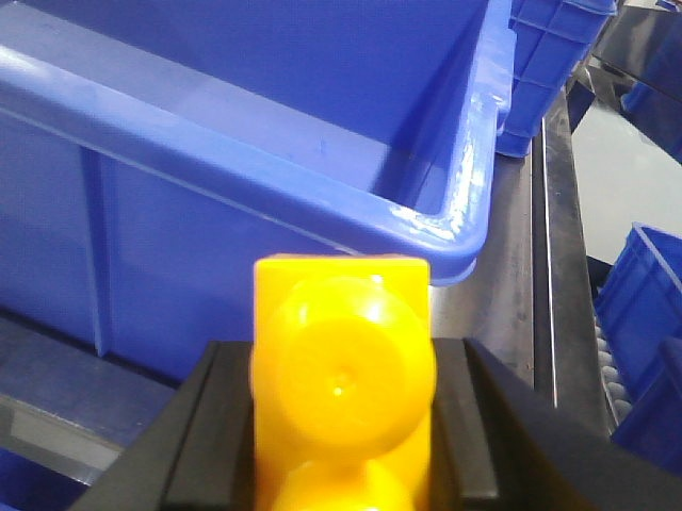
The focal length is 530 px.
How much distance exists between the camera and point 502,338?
0.37m

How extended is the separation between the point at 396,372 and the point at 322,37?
17.99 inches

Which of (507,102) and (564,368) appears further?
(564,368)

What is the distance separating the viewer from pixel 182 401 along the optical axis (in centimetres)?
8.9

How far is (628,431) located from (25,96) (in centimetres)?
62.9

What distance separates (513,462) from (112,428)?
221 millimetres

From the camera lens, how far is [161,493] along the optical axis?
0.07 meters

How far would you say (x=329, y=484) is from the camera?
70mm

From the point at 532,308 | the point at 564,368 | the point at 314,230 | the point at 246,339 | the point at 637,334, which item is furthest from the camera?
the point at 637,334

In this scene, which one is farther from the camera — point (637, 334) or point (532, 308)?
point (637, 334)

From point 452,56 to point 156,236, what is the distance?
336 mm

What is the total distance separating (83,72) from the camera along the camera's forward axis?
481 millimetres

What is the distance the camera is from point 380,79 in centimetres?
48.8

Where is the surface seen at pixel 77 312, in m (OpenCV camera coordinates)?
(-0.130, 0.036, 0.263)

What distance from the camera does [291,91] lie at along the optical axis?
1.705ft

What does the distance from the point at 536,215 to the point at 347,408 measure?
0.47 m

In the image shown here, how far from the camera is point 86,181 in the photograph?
0.664 ft

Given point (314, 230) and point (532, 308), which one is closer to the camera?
point (314, 230)

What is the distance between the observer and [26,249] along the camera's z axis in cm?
24.5

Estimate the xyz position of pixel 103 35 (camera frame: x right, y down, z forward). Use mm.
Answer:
(-238, -206, 538)

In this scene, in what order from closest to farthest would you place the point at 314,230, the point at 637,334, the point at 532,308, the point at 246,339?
the point at 314,230 → the point at 246,339 → the point at 532,308 → the point at 637,334

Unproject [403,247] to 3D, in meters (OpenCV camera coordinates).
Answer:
(0.020, 0.003, 0.166)

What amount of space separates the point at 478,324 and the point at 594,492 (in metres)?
0.32
